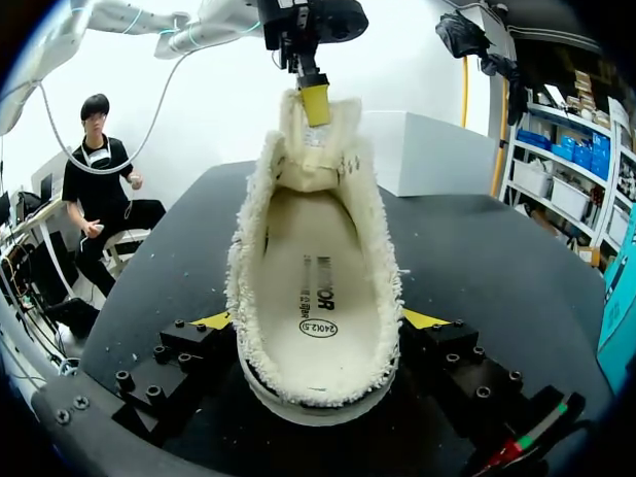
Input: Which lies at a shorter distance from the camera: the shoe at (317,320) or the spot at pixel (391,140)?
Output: The shoe at (317,320) is closest.
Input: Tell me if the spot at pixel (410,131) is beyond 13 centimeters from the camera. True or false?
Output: True.
